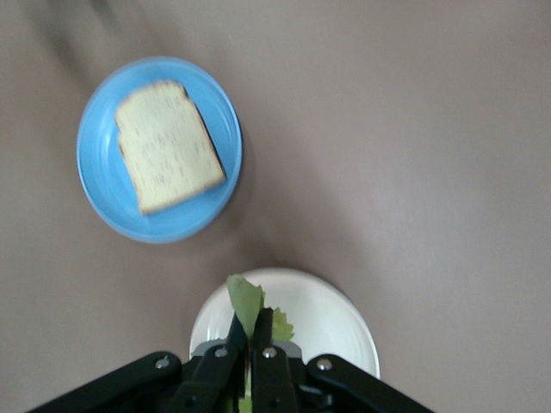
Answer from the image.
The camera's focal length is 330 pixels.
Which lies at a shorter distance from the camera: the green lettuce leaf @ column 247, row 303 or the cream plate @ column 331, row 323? green lettuce leaf
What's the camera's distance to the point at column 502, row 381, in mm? 322
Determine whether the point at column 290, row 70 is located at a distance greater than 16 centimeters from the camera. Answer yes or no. yes
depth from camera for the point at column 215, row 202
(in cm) 36.0
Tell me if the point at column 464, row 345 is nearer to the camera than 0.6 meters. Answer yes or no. yes
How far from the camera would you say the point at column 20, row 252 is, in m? 0.423
